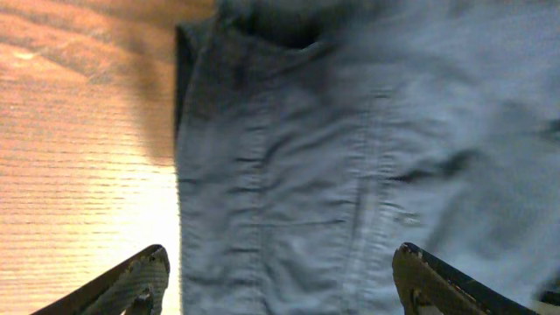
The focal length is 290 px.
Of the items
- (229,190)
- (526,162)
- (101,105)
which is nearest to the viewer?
(101,105)

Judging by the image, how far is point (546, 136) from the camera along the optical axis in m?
0.203

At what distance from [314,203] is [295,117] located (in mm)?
54

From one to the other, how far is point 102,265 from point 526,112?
286 mm

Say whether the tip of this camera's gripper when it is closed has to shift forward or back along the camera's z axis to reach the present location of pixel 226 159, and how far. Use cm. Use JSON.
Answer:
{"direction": "forward", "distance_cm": 6.2}

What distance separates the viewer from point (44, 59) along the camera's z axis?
127 millimetres

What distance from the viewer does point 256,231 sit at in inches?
6.73

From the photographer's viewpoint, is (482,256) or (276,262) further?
(482,256)

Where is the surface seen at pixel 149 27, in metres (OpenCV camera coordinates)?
(-0.063, -0.062, 0.134)

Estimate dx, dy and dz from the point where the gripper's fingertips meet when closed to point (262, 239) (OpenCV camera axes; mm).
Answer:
(-11, 15, 78)

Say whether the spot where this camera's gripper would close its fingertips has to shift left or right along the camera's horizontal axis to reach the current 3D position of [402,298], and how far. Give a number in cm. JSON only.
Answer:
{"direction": "right", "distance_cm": 3.8}

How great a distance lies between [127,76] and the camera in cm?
13.7

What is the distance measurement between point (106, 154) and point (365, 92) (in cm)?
14.4

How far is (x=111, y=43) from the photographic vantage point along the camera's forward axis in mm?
132

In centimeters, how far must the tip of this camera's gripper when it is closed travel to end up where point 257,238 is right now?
8.0

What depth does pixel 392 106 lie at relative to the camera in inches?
6.65

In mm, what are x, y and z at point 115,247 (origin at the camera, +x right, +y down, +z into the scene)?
(-93, 49, 155)

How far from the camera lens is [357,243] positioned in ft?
0.601

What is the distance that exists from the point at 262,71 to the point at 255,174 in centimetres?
5.7

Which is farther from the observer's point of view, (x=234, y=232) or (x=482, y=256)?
(x=482, y=256)

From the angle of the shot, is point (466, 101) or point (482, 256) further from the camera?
point (482, 256)

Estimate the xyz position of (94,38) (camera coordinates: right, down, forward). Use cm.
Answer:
(-8.7, -5.5, 13.0)

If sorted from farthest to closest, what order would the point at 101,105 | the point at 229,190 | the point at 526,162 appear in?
the point at 526,162 > the point at 229,190 > the point at 101,105

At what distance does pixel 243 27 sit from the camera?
143 mm

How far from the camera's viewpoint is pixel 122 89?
0.451 ft

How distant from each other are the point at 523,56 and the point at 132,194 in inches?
10.00
